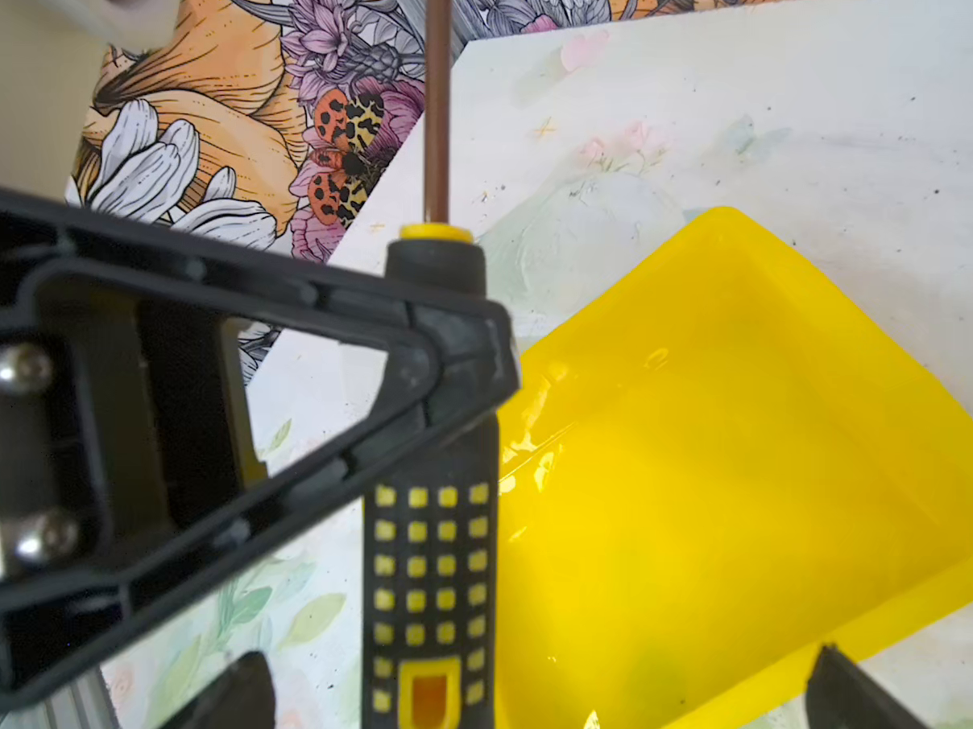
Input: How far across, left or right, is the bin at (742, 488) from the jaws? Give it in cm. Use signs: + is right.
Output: 10.0
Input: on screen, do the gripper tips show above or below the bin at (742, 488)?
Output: below
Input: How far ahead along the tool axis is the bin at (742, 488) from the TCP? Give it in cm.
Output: 15.7
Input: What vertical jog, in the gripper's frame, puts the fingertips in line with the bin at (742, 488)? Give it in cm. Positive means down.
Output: 8.9
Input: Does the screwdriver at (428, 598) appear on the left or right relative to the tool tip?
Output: left
